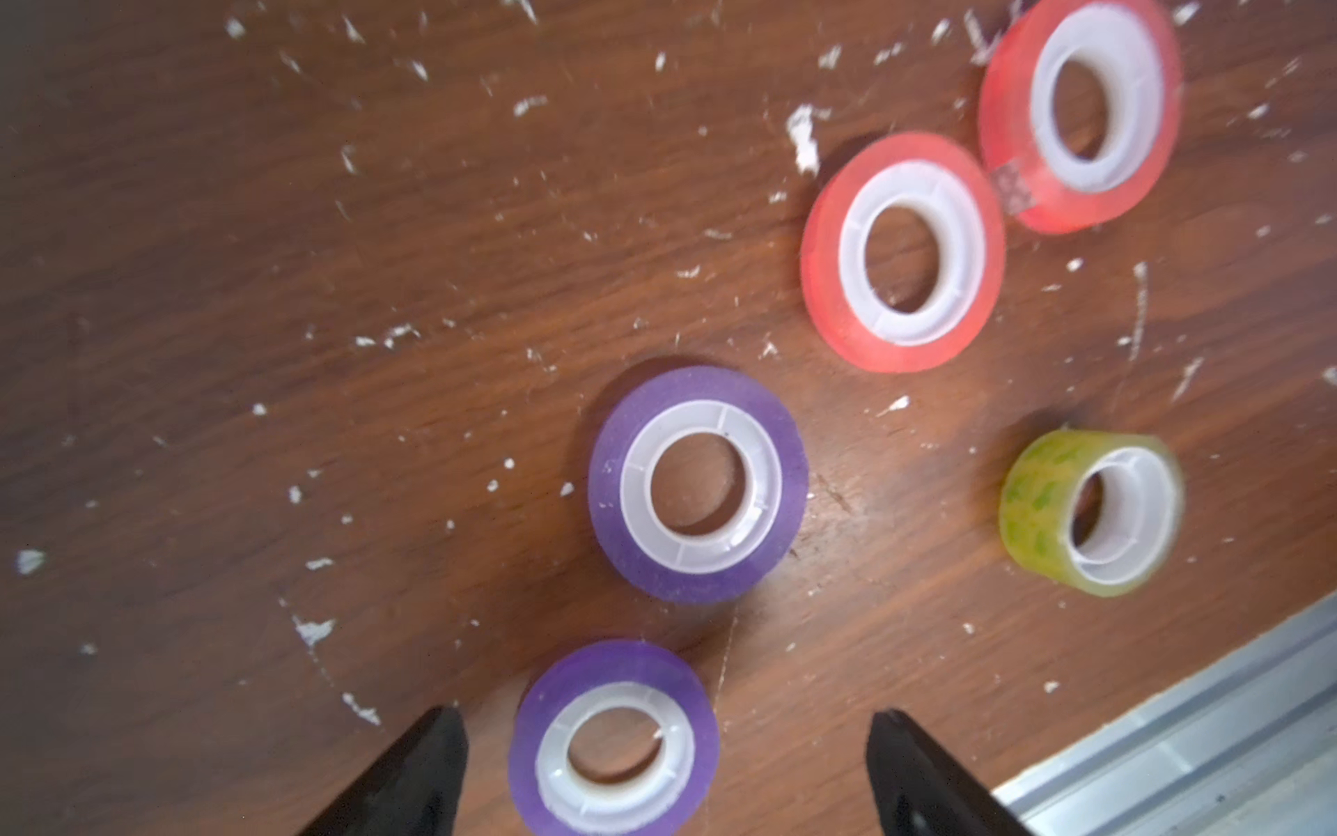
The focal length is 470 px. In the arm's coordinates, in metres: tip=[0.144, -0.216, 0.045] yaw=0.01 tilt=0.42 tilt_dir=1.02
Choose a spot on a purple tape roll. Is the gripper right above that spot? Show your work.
Purple tape roll: pixel (615, 674)
Where the gripper would land: (648, 649)
Error right in the picture ~ -0.008 m
Error up in the picture ~ -0.005 m
Picture right, in the arm's axes = (cos(yaw), sin(yaw)) = (cos(0.01), sin(0.01)) = (1.000, 0.010)
Picture up, in the arm's axes = (-sin(yaw), cos(yaw)) = (-0.010, 1.000)
Move = error right * picture right + error up * picture up = -0.008 * (1.000, 0.010) + (-0.005) * (-0.010, 1.000) = (-0.008, -0.005) m
Goal = tip + move = (0.144, -0.216) + (-0.008, -0.005) = (0.136, -0.221) m
Length of the move = sqrt((-0.008)**2 + (-0.005)**2) = 0.009 m
Lined up (within 0.02 m)? 0.009 < 0.02, so yes
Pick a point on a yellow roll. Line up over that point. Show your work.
Yellow roll: pixel (1111, 564)
Where the gripper would land: (648, 649)
Error right in the picture ~ 0.129 m
Error up in the picture ~ 0.015 m
Picture right, in the arm's axes = (cos(yaw), sin(yaw)) = (cos(0.01), sin(0.01)) = (1.000, 0.010)
Picture up, in the arm's axes = (-sin(yaw), cos(yaw)) = (-0.010, 1.000)
Move = error right * picture right + error up * picture up = 0.129 * (1.000, 0.010) + 0.015 * (-0.010, 1.000) = (0.129, 0.016) m
Goal = tip + move = (0.144, -0.216) + (0.129, 0.016) = (0.273, -0.200) m
Length of the move = sqrt(0.129**2 + 0.016**2) = 0.130 m
Lined up before the move (within 0.02 m)? 0.130 >= 0.02, so no
